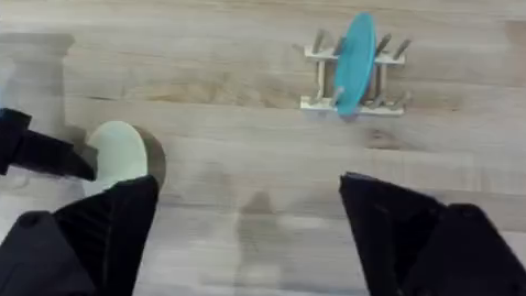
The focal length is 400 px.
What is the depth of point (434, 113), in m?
0.510
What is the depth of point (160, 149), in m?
0.520
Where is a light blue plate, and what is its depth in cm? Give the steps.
Position in the image: (357, 56)
Opposite edges: (345, 114), (366, 13)
Apparent span = sqrt((366 - 345)^2 + (114 - 13)^2) = 103 px
Actual span ≈ 11.0 cm
Distance = focal length * actual span / apparent span = 400 * 11.0 / 103 = 42.7 cm
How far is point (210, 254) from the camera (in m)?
0.495
